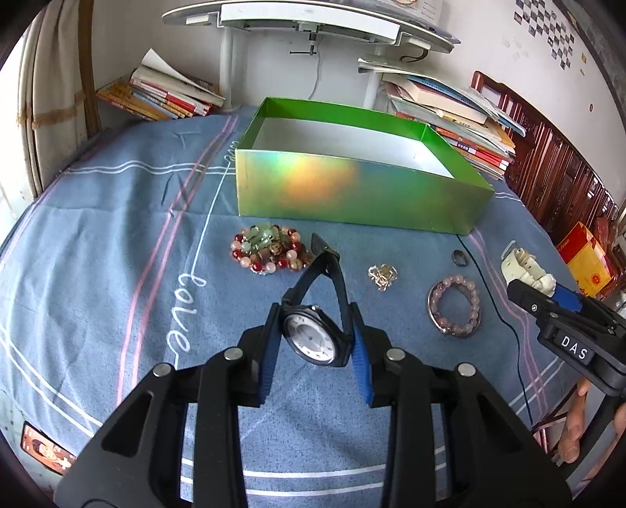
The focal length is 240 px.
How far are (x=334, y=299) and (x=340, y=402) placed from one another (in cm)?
7.8

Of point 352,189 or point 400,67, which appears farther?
point 400,67

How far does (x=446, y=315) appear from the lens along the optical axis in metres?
0.180

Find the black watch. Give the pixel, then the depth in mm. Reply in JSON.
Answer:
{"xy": [316, 339], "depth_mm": 102}

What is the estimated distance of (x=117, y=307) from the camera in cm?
14.0

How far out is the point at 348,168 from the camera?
0.624ft

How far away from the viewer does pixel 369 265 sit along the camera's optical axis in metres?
0.207

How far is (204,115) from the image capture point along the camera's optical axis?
406 mm

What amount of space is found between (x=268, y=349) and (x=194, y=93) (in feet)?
1.648

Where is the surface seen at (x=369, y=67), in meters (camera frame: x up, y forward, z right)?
(0.281, 0.291, 0.088)

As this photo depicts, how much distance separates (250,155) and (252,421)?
0.188 m

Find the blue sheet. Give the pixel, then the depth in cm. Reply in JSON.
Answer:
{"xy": [117, 235], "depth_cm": 18.5}

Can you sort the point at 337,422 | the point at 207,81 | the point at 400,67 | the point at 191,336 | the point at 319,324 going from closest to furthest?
the point at 319,324, the point at 337,422, the point at 191,336, the point at 400,67, the point at 207,81

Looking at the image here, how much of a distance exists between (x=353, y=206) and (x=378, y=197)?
25 millimetres

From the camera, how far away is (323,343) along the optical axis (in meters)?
0.100

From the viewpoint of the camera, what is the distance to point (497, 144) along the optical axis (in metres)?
0.352

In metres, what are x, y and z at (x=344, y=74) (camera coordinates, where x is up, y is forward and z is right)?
(0.433, 0.483, 0.078)

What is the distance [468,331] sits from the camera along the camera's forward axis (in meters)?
0.166

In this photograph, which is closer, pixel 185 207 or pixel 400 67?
pixel 185 207

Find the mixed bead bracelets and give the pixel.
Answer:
(268, 250)
